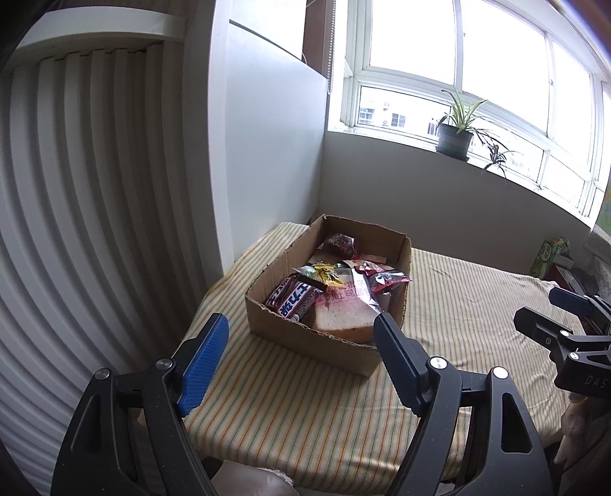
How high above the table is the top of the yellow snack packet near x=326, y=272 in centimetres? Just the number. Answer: 5.1
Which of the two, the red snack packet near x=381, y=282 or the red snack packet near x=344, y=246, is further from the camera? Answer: red snack packet near x=344, y=246
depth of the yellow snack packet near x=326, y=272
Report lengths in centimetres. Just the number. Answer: 30.4
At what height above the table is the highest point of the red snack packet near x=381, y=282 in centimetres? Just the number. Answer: 6.1
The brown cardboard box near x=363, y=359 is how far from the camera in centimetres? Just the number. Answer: 20.7
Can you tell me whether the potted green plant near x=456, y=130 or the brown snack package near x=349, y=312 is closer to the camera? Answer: brown snack package
